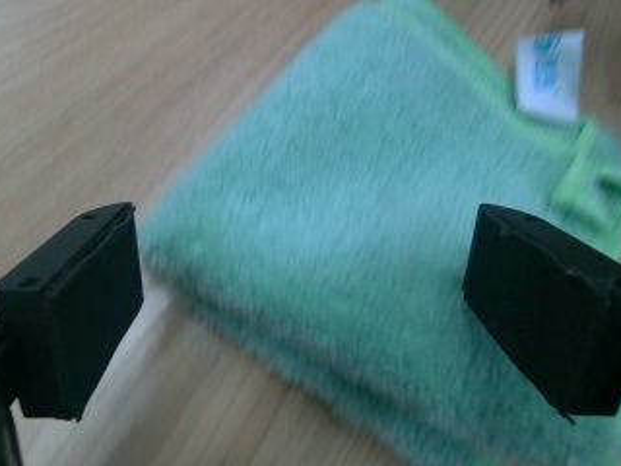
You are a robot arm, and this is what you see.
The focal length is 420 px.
- Please work out how wide the white label is.
- ~2.3 centimeters
- Out of the white label and the towel, which is closer in?
- the towel
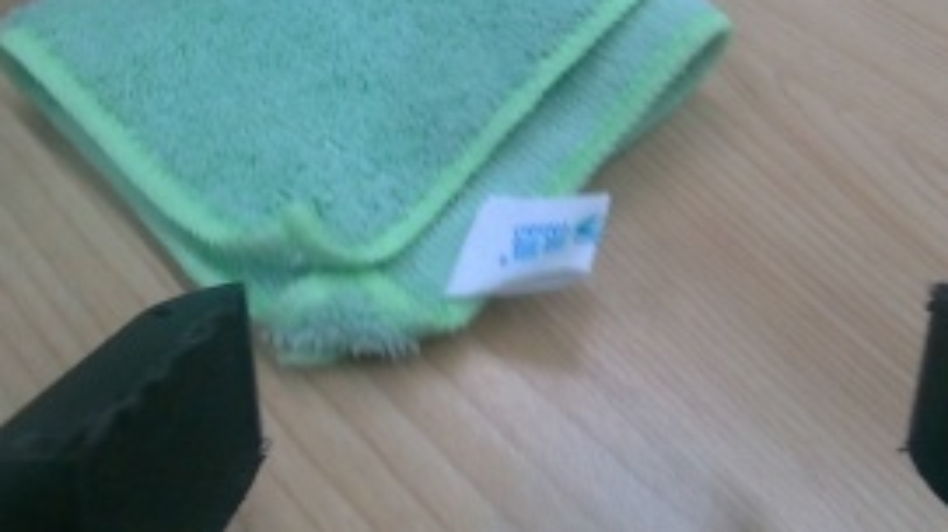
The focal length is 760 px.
- Out of the towel and the white label, which is closer in?
- the white label
